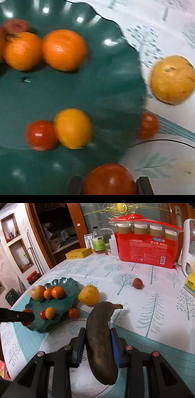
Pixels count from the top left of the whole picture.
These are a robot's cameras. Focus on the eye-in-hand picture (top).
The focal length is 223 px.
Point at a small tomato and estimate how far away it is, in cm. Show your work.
Position in the image: (41, 135)
Endpoints: (36, 121), (45, 151)
Size in pixels = √((45 - 36)² + (151 - 121)²) = 31 px
Real size ≈ 2.7 cm
Distance from the camera = focal length × real size / size in pixels = 223 × 2.7 / 31 = 19.4 cm
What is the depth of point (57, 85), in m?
0.23
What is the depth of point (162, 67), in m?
0.23
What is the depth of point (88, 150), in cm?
20.5
